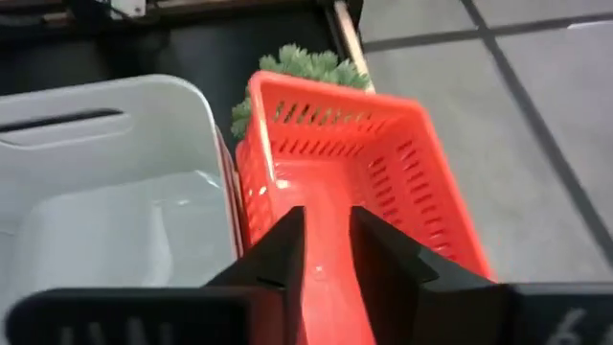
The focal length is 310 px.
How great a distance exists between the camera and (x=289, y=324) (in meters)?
0.068

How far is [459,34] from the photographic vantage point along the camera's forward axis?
5.393 ft

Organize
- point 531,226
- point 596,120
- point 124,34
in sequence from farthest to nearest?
point 596,120 > point 531,226 > point 124,34

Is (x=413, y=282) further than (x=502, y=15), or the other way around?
(x=502, y=15)

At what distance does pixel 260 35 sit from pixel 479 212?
1151mm

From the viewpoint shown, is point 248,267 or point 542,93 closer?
point 248,267

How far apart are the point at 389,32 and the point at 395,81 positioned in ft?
1.044

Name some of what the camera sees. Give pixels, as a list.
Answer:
- red-orange basket (334,152)

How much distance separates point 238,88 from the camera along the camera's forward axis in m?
0.460

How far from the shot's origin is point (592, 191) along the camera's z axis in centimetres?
131.8

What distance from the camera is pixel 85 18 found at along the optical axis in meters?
0.469

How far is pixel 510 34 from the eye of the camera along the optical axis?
5.443 feet

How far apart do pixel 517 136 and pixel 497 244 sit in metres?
0.531

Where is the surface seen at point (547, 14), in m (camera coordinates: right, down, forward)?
(1.350, -0.877, 1.729)

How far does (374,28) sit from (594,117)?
1.124m

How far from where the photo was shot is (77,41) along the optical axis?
1.589 ft

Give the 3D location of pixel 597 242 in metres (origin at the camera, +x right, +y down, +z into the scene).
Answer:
(1.160, 0.279, 1.233)

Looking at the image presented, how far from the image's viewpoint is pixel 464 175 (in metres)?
1.322
